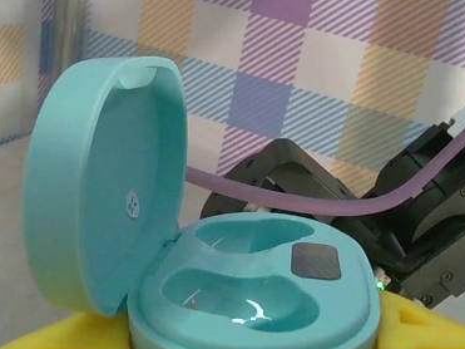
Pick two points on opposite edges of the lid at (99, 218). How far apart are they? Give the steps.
Real span ≈ 3.5 cm
Edge pixels: (89, 311), (117, 58)
Apparent span = sqrt((117 - 89)^2 + (311 - 58)^2) = 255 px
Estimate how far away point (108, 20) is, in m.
0.80
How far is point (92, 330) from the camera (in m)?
0.07
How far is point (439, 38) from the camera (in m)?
0.65
